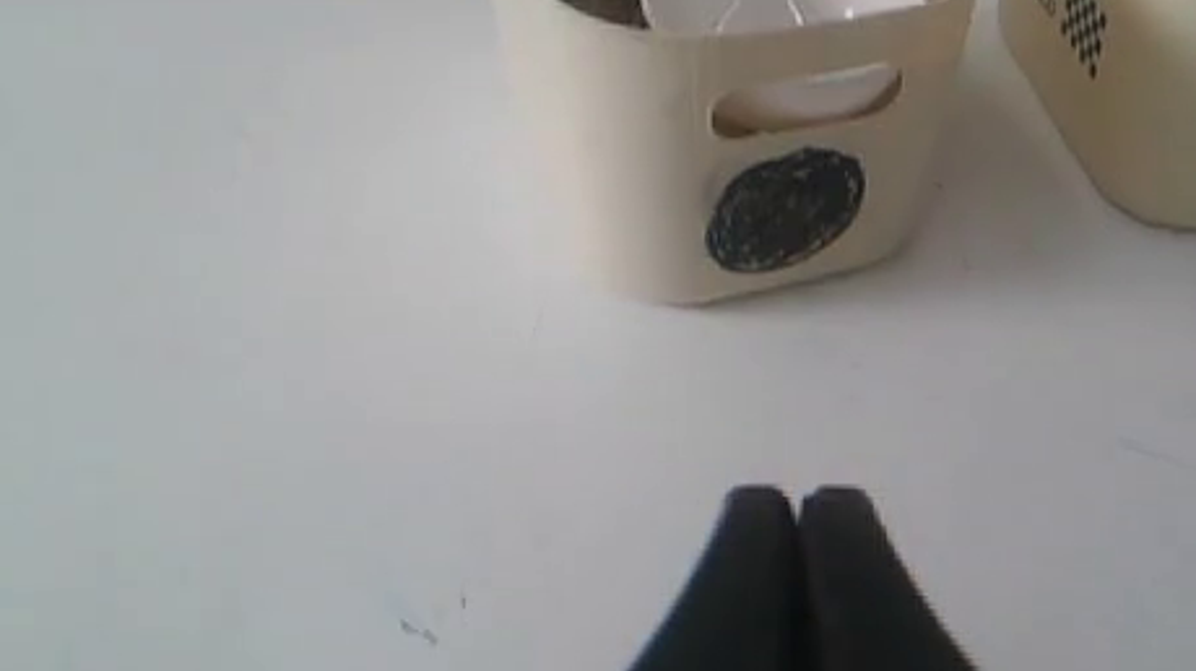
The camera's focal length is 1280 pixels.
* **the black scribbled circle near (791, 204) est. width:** 6.8 centimetres
